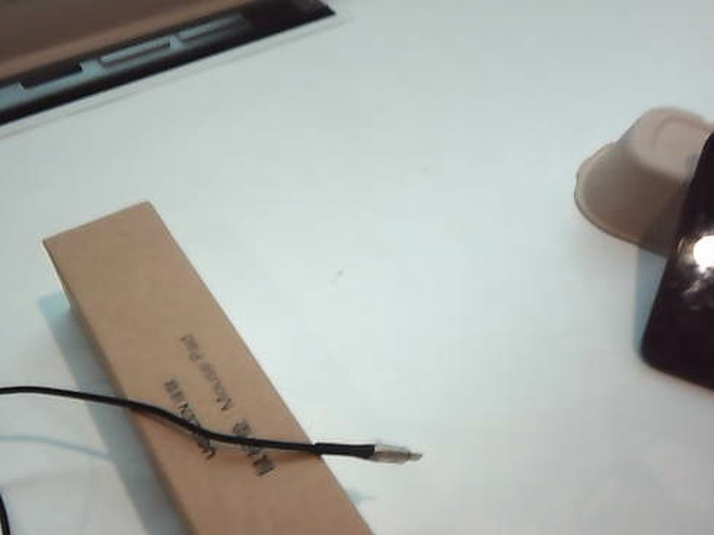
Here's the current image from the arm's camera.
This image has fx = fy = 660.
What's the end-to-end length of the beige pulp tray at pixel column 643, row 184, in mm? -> 98 millimeters
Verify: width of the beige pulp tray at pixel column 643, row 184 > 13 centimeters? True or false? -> false
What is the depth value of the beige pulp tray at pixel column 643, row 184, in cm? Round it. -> 46 centimeters
